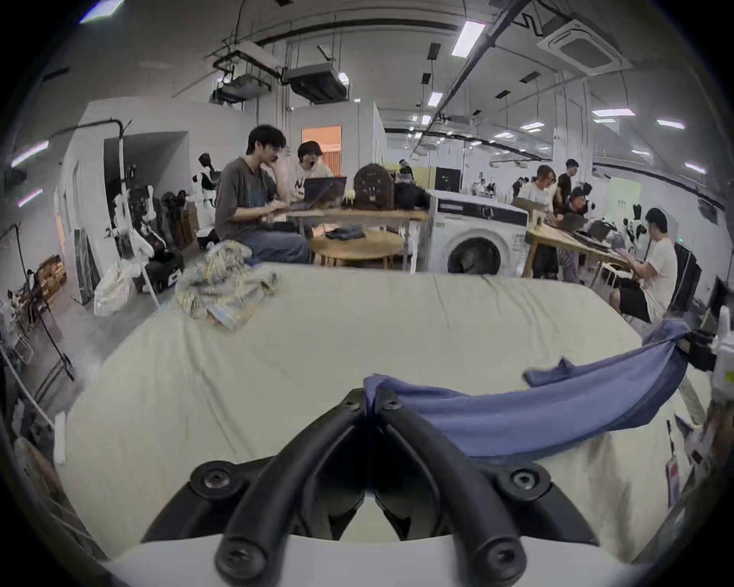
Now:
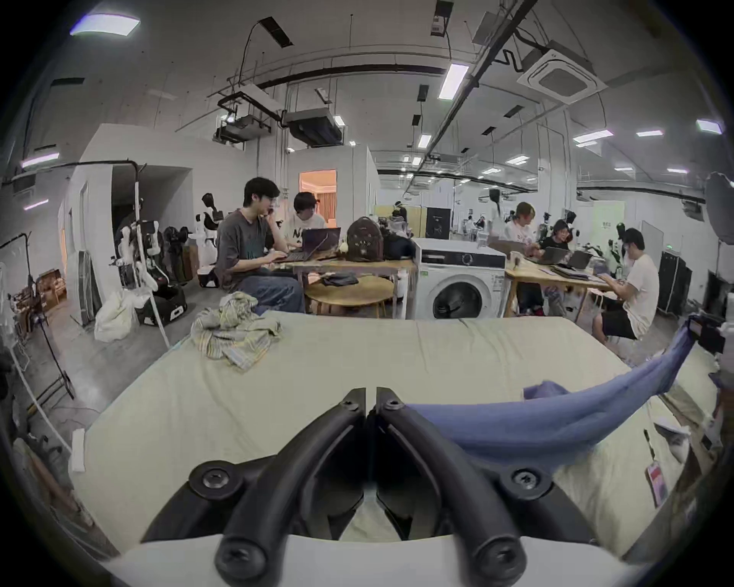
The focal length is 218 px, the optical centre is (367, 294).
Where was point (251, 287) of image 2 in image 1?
[251, 242]
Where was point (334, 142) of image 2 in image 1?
[338, 98]
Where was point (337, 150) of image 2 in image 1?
[342, 107]
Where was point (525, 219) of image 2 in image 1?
[543, 183]
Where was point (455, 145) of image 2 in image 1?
[467, 106]
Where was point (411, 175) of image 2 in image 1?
[419, 135]
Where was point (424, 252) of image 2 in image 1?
[441, 202]
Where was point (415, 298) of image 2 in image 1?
[429, 252]
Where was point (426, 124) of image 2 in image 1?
[436, 82]
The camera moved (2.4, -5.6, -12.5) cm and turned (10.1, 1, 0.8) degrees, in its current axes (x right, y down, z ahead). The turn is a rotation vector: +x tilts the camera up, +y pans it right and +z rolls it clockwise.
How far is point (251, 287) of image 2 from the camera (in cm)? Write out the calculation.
Same point in image 1: (251, 242)
Lens distortion: too large to triangulate
Estimated depth: about 132.4 cm
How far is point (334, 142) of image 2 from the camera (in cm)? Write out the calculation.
Same point in image 1: (338, 98)
Lens distortion: too large to triangulate
Estimated depth: about 499.4 cm
